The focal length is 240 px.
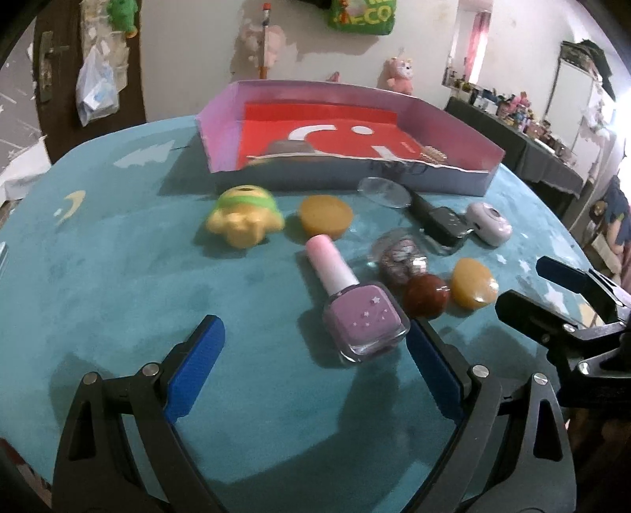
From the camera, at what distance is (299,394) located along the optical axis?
9.8 cm

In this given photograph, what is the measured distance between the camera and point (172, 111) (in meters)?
1.016

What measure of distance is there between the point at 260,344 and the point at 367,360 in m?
0.053

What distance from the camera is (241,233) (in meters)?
0.134

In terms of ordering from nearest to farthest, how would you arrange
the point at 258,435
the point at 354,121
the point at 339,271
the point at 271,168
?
the point at 258,435 < the point at 339,271 < the point at 271,168 < the point at 354,121

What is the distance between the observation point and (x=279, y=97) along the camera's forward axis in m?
0.316

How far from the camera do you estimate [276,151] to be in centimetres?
21.1

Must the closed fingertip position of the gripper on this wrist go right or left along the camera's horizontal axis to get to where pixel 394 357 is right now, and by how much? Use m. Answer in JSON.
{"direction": "right", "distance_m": 0.043}

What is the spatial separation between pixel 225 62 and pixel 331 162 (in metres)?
1.238

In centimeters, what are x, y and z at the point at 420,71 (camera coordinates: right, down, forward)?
(63.8, -107.0, 104.2)

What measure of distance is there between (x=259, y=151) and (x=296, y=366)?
22.7 centimetres

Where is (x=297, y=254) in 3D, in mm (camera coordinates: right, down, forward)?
(-10, 2, 156)

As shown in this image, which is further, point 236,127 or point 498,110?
point 498,110

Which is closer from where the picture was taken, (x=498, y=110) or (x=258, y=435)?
(x=258, y=435)

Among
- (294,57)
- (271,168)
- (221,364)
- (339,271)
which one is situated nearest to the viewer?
(221,364)

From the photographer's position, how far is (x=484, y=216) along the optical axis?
0.180 metres

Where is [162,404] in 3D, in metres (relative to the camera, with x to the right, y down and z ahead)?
(-0.047, 0.047, 0.053)

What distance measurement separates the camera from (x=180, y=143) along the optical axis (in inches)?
10.66

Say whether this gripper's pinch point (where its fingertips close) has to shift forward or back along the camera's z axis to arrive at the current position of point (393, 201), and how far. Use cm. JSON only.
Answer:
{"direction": "forward", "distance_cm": 2.4}

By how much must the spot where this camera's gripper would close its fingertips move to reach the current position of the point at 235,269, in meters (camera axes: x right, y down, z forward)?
(-0.047, -0.024, 0.012)

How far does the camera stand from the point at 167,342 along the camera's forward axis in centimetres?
10.5

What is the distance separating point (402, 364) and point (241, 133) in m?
0.316

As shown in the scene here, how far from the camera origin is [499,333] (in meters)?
0.124

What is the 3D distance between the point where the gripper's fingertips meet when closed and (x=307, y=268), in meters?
0.031

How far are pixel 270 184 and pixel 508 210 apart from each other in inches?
11.69

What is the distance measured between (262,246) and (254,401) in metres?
0.097

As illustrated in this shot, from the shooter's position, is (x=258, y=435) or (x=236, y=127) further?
(x=236, y=127)
